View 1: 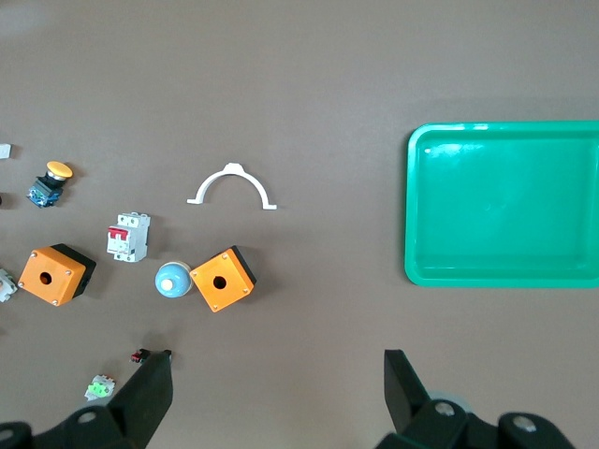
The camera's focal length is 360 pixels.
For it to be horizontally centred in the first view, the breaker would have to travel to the right.
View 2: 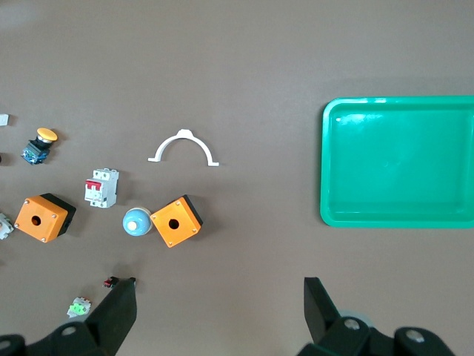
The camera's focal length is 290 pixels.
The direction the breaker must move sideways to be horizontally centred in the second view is right.
